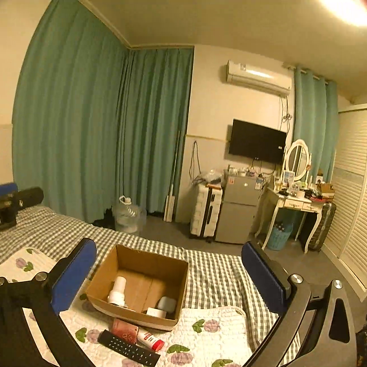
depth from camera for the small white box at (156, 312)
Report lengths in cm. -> It's about 34.8 centimeters away.
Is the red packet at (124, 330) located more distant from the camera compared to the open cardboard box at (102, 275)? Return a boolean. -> False
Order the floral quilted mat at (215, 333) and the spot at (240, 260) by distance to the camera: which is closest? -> The floral quilted mat at (215, 333) is closer.
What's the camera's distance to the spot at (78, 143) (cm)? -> Depth: 139.3 centimeters.
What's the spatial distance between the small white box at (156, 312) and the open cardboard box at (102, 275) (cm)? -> It comes to 17.1 centimeters.
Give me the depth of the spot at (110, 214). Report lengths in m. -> The spot at (110, 214) sits about 2.086 meters away.
